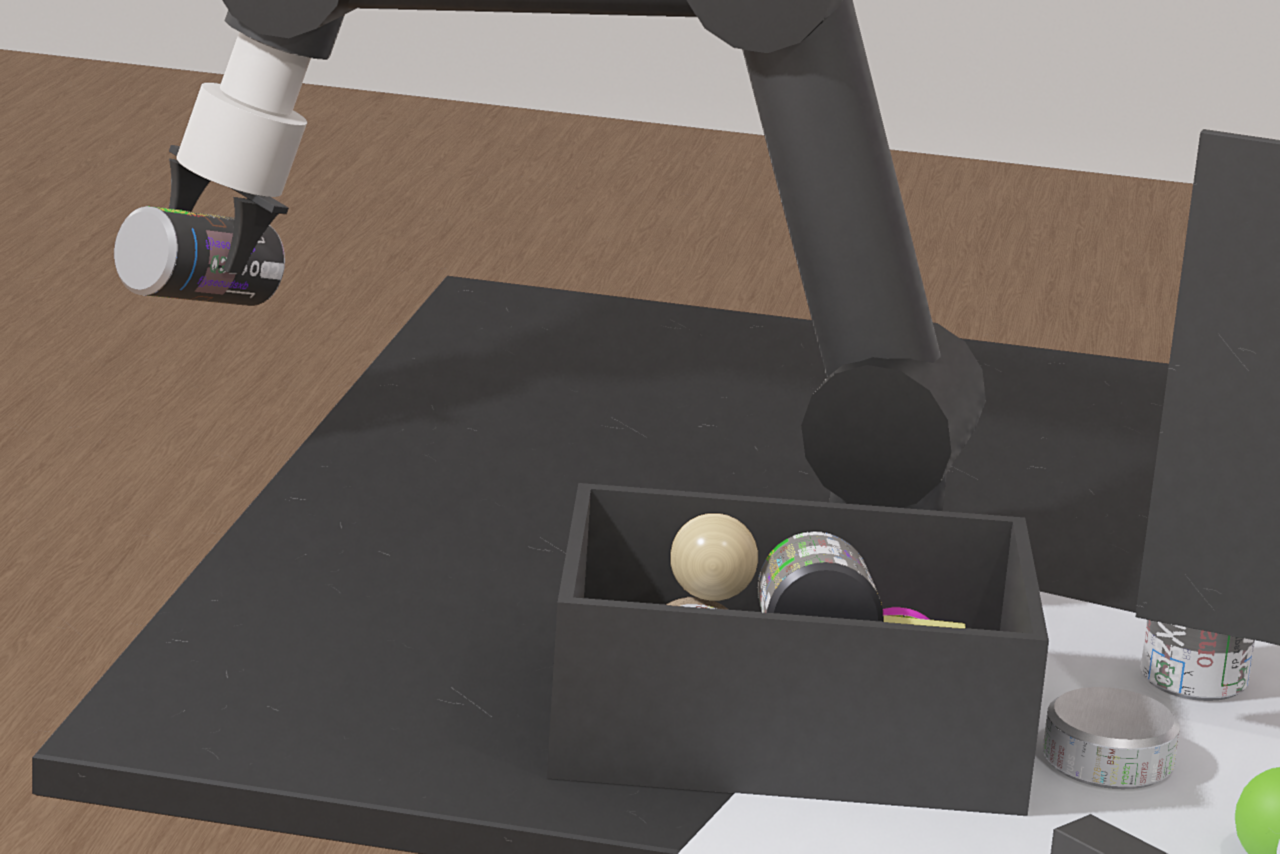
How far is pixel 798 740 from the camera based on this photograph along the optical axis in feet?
6.171

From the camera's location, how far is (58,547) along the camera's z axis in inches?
165.02

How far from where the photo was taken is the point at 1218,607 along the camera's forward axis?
1967 millimetres

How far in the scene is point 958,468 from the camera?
96.72 inches

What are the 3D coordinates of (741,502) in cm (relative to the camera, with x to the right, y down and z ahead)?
(6.8, 5.0, 203.3)

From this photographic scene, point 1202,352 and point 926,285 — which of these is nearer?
point 1202,352

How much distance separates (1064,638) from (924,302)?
257 millimetres

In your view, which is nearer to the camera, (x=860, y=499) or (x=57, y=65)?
(x=860, y=499)

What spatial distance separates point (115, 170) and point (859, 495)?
4013 mm

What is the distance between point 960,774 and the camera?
1884mm

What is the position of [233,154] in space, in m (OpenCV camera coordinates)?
(-0.300, -0.201, 2.246)

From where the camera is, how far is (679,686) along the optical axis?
6.141 feet

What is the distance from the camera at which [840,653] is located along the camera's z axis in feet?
6.100

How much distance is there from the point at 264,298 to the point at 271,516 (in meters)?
0.179

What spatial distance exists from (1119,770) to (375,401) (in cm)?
82.1

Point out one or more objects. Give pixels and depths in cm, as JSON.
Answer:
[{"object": "ball", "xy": [714, 557], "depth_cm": 195.5}]

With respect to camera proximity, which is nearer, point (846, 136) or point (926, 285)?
point (846, 136)

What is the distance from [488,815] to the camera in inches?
72.77
